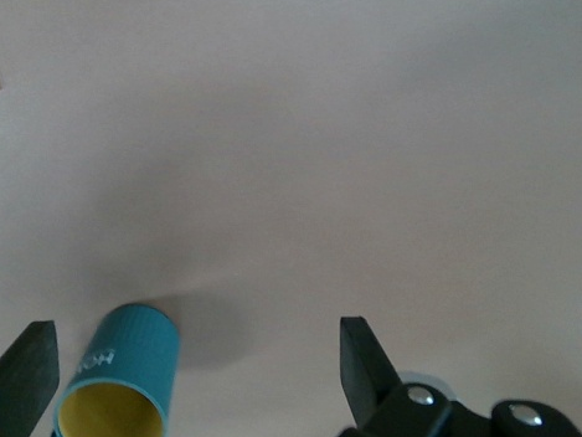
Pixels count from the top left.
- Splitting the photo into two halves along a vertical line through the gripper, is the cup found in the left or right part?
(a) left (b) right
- a
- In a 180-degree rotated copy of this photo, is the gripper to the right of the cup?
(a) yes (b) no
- b
